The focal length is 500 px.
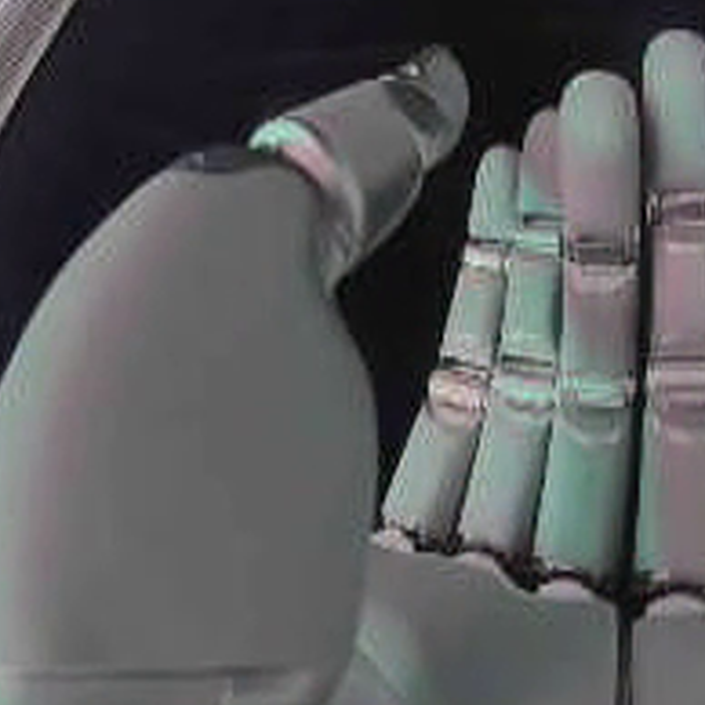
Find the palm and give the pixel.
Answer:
(459,626)

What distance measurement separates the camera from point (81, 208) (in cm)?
82.9

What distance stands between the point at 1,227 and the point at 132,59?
42.5cm

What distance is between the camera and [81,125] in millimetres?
905

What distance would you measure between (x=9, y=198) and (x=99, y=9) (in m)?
0.454

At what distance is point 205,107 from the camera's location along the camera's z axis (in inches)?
30.90

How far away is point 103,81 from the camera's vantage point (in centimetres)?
92.2

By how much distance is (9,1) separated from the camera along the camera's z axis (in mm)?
960

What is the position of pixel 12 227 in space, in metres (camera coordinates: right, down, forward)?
(-0.741, -0.197, 0.907)

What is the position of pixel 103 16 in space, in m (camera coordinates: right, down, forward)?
(-0.628, -0.651, 1.009)

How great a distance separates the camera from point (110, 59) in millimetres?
937

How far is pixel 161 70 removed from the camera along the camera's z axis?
0.859 metres

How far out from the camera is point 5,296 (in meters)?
0.857
